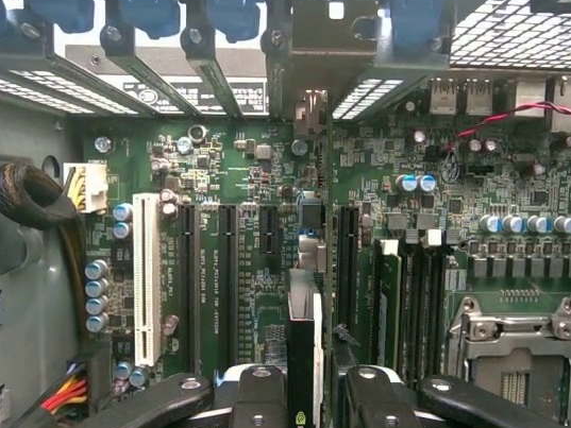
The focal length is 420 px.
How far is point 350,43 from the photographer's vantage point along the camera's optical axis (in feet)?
0.331

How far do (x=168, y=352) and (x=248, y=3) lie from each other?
7.23 inches

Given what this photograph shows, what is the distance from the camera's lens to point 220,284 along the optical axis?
21.9 centimetres

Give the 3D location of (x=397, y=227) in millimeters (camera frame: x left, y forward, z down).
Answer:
(-57, 215, 7)

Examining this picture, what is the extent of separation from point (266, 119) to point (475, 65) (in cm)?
9.9

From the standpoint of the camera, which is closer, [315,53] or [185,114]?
[315,53]

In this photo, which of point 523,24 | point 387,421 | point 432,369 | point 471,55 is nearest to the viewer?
point 387,421

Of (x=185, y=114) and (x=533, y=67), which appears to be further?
(x=185, y=114)

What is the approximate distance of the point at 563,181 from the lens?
221mm

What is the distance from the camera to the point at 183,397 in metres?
0.092

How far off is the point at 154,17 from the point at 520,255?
21.3 centimetres

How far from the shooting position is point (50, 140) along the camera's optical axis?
0.639 ft

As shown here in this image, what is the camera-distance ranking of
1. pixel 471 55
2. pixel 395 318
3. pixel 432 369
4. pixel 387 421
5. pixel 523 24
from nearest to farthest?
pixel 387 421, pixel 523 24, pixel 471 55, pixel 395 318, pixel 432 369

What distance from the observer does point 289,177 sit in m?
0.217

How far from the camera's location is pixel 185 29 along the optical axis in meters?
0.102

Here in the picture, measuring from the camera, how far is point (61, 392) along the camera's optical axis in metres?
0.185

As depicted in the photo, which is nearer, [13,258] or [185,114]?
[13,258]

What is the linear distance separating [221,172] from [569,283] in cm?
19.7

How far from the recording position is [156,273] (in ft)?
0.698

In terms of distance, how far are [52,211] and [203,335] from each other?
9.9 cm

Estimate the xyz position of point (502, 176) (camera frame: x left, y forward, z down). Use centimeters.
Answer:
(-11.5, 21.9, -2.0)

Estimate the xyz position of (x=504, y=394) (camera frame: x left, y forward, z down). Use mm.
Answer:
(-120, 227, 99)

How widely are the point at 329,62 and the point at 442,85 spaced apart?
114 mm
